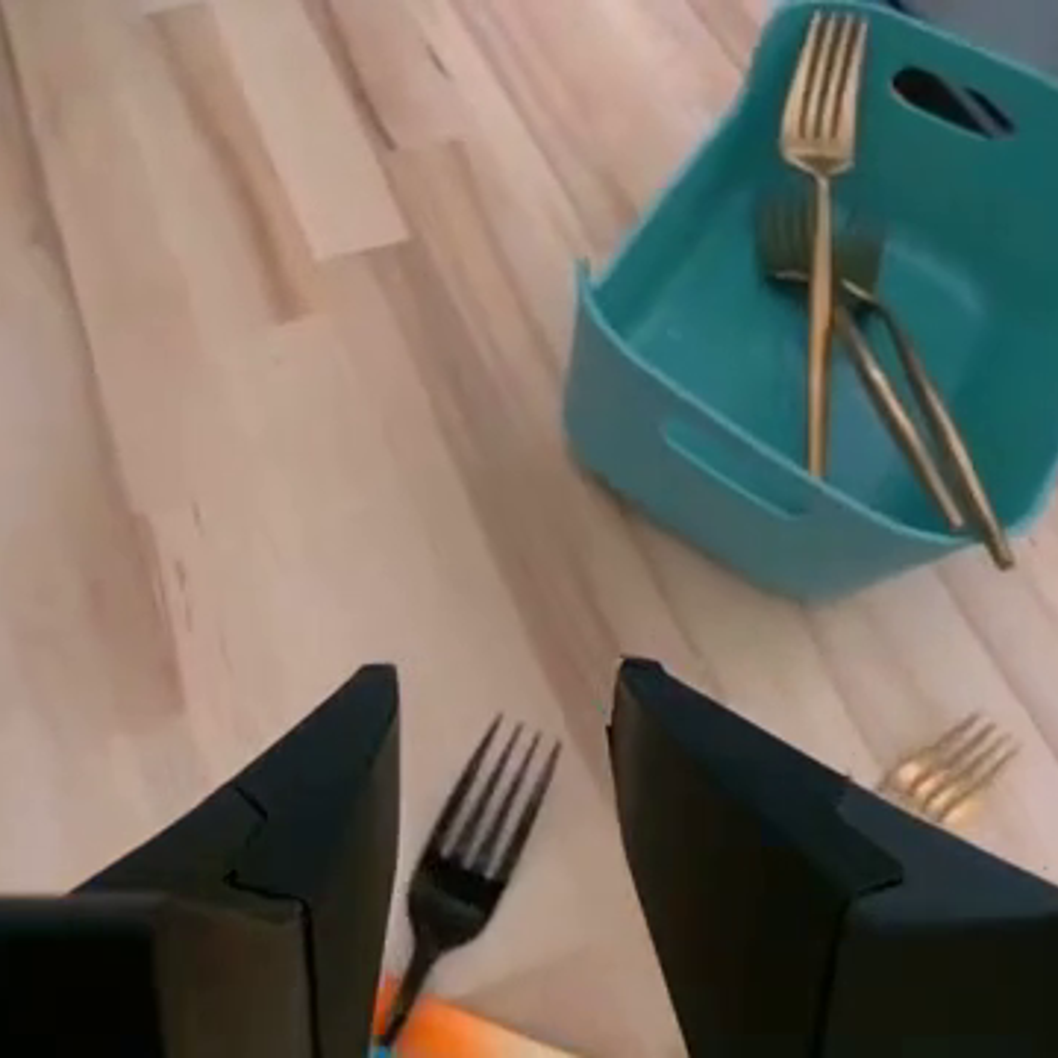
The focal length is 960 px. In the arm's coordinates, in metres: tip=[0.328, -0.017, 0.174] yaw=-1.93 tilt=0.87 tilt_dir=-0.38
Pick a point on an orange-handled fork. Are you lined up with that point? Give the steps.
Orange-handled fork: pixel (477, 839)
Going straight down, the gripper lands at: (445, 921)
Offset right in the picture ~ 0.010 m
Offset up in the picture ~ 0.023 m
Picture right, in the arm's axes = (cos(yaw), sin(yaw)) = (cos(-1.93), sin(-1.93)) = (-0.352, -0.936)
Picture up, in the arm's axes = (-sin(yaw), cos(yaw)) = (0.936, -0.352)
Move = offset right * picture right + offset up * picture up = 0.010 * (-0.352, -0.936) + 0.023 * (0.936, -0.352) = (0.018, -0.017) m
New position = tip + move = (0.328, -0.017) + (0.018, -0.017) = (0.346, -0.034) m
Distance to move = sqrt(0.018**2 + (-0.017)**2) = 0.025 m
Lined up (within 0.02 m)? 0.025 >= 0.02, so no
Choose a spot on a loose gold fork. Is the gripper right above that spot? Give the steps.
Loose gold fork: pixel (953, 768)
Going straight down, the gripper lands at: (445, 921)
Offset right in the picture ~ 0.161 m
Offset up in the picture ~ 0.046 m
Picture right, in the arm's axes = (cos(yaw), sin(yaw)) = (cos(-1.93), sin(-1.93)) = (-0.352, -0.936)
Picture up, in the arm's axes = (-sin(yaw), cos(yaw)) = (0.936, -0.352)
Move = offset right * picture right + offset up * picture up = 0.161 * (-0.352, -0.936) + 0.046 * (0.936, -0.352) = (-0.014, -0.167) m
New position = tip + move = (0.328, -0.017) + (-0.014, -0.167) = (0.314, -0.184) m
Distance to move = sqrt((-0.014)**2 + (-0.167)**2) = 0.168 m
Lined up (within 0.02 m)? 0.168 >= 0.02, so no
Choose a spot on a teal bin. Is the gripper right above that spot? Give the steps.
Teal bin: pixel (668, 415)
Going straight down, the gripper lands at: (445, 921)
Offset right in the picture ~ 0.062 m
Offset up in the picture ~ 0.126 m
Picture right, in the arm's axes = (cos(yaw), sin(yaw)) = (cos(-1.93), sin(-1.93)) = (-0.352, -0.936)
Picture up, in the arm's axes = (-sin(yaw), cos(yaw)) = (0.936, -0.352)
Move = offset right * picture right + offset up * picture up = 0.062 * (-0.352, -0.936) + 0.126 * (0.936, -0.352) = (0.096, -0.102) m
New position = tip + move = (0.328, -0.017) + (0.096, -0.102) = (0.424, -0.119) m
Distance to move = sqrt(0.096**2 + (-0.102)**2) = 0.140 m
Lined up (within 0.02 m)? 0.140 >= 0.02, so no
